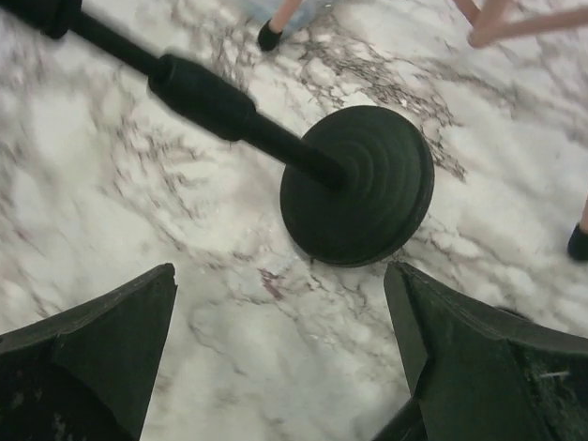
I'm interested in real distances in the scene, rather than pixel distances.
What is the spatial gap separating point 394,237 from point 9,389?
0.642ft

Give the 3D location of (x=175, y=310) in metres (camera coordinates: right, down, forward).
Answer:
(-0.084, 0.063, 0.259)

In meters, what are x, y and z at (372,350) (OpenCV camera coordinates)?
(0.052, 0.086, 0.241)

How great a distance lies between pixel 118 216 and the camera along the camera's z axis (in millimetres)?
297

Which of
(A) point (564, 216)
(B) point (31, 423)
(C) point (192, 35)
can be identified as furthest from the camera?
(C) point (192, 35)

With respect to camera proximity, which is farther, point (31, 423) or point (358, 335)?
point (358, 335)

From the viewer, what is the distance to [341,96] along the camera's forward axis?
1.142ft

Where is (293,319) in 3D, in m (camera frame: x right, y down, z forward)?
(-0.001, 0.068, 0.253)

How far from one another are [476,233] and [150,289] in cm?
24.3

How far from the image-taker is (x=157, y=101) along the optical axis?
0.354m

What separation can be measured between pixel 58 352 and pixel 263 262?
199 mm

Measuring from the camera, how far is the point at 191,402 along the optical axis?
23.1cm

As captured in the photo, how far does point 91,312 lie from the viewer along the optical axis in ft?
0.309

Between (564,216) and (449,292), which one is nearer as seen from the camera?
(449,292)

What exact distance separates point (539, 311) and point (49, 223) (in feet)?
1.233

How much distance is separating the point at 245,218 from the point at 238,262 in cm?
3.7

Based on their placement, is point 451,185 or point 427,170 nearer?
point 427,170

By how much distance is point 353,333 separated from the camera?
247 millimetres

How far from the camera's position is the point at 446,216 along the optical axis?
0.936 ft

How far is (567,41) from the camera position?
0.374m

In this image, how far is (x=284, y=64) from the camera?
37.2cm

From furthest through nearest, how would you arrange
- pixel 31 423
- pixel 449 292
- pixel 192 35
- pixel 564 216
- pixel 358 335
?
pixel 192 35 > pixel 564 216 > pixel 358 335 > pixel 449 292 > pixel 31 423

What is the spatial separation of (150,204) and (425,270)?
0.221 meters
